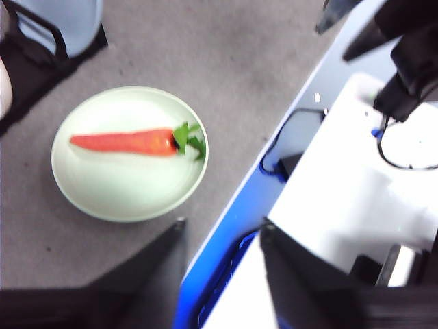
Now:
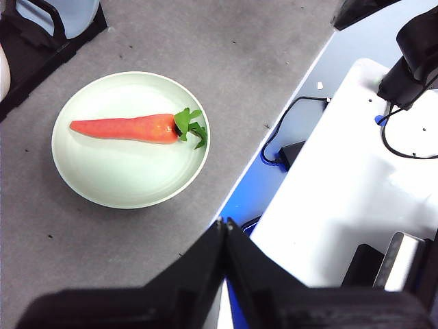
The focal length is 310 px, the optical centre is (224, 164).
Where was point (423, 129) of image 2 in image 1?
[420, 142]
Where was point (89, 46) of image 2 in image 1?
[89, 63]
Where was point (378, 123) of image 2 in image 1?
[375, 135]
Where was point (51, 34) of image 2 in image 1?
[53, 52]
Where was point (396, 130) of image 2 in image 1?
[393, 142]
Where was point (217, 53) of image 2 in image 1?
[216, 68]
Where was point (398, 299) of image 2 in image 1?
on the gripper
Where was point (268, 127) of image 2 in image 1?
[266, 139]
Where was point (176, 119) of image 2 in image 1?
[175, 134]
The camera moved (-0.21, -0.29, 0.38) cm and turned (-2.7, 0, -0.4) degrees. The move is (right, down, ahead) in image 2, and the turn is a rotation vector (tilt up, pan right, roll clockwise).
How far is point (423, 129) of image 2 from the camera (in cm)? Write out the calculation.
In image 1: (420, 142)
Lens distortion: small
Corrected for the turn = (420, 142) rotated by (2.7, 0, 0.4) degrees = (421, 129)
Shift in x = 421 − 423 = -2 px, too small to triangulate
Estimated depth ≈ 49.2 cm
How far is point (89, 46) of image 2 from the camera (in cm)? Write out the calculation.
In image 1: (89, 63)
Lens distortion: small
Corrected for the turn = (89, 63) rotated by (2.7, 0, 0.4) degrees = (88, 46)
Shift in x = 88 − 89 = -1 px, too small to triangulate
Estimated depth ≈ 48.8 cm
